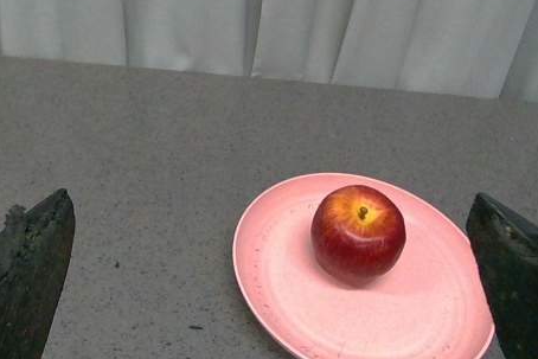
1. Would the apple sit on the right once the photo is rotated through 180 degrees?
no
2. Sorting the image centre and the apple by x ascending, which comes first, the centre or the object?
the centre
3. If the image were cropped to keep only x < width / 2, would the part of the salmon-pink plate @ (409, 332) be cut out?
yes
